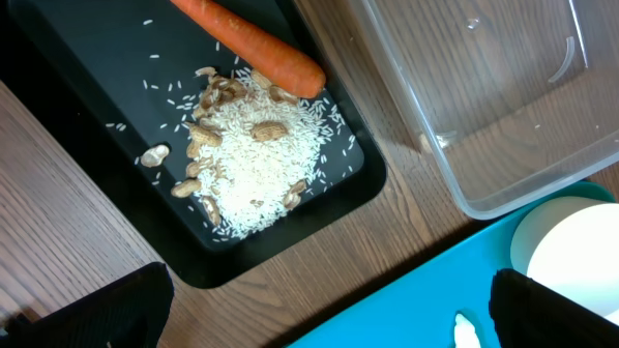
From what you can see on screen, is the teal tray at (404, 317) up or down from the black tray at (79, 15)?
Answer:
Down.
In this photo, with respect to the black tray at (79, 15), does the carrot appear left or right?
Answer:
Right.
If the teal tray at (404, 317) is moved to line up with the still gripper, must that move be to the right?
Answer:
No.
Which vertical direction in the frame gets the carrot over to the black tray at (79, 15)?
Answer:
Up.
